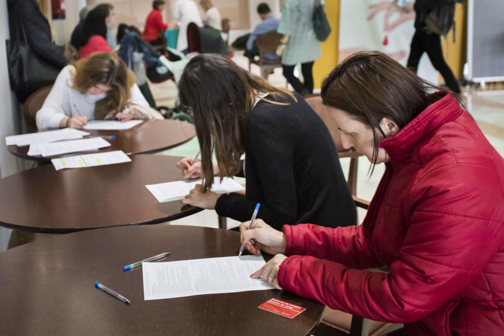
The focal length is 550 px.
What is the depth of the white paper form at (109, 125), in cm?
331.1
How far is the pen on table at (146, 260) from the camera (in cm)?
140.6
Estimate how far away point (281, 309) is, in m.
1.163
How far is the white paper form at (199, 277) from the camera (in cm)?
131.2
